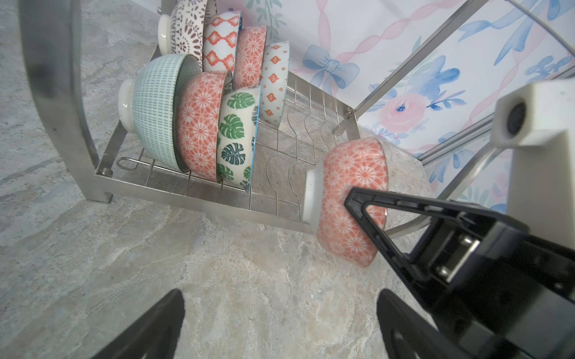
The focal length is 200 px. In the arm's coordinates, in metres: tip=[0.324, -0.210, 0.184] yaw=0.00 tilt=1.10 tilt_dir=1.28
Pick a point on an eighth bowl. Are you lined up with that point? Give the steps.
Eighth bowl: at (344, 173)
Where the gripper would land, going straight down: (204, 311)
Gap right in the picture ≈ 0.056 m
Gap up in the picture ≈ 0.083 m
Picture right, in the arm's axes = (cos(yaw), sin(yaw)) = (cos(0.00), sin(0.00)) = (1.000, 0.000)
Picture up, in the arm's axes = (-sin(yaw), cos(yaw)) = (0.000, 1.000)
Move = gap right × picture right + gap up × picture up = 0.056 × (1.000, 0.000) + 0.083 × (0.000, 1.000) = (0.056, 0.083) m
New position = tip + move = (0.324, -0.210) + (0.056, 0.083) = (0.380, -0.127) m
Distance to move = √(0.056² + 0.083²) = 0.100 m
Lined up (within 0.02 m)? 0.100 ≥ 0.02, so no
